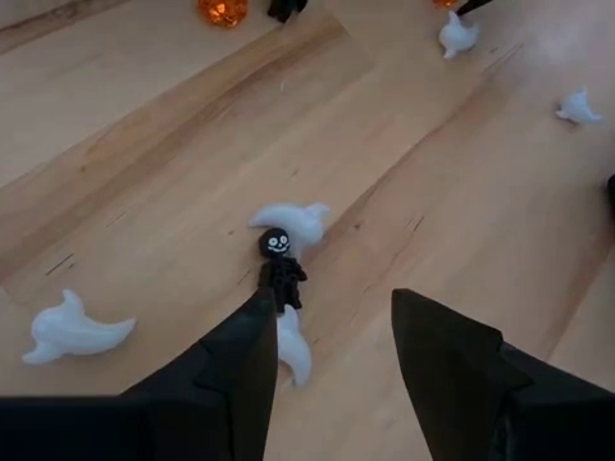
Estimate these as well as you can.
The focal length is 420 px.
Of the spot at pixel (164, 373) and the spot at pixel (183, 307), which has the smaller depth?
1. the spot at pixel (183, 307)
2. the spot at pixel (164, 373)
Answer: 2.
Of the spot at pixel (529, 44) and the black skeleton seen at (281, 266), which has the smaller depth?
1. the black skeleton seen at (281, 266)
2. the spot at pixel (529, 44)
Answer: 1.
Of the spot at pixel (467, 416) and the spot at pixel (121, 292), which has the smaller depth?
1. the spot at pixel (467, 416)
2. the spot at pixel (121, 292)
Answer: 1.
the camera and the spot at pixel (45, 153) less than 38cm apart?
1. Yes
2. No
Answer: 1.
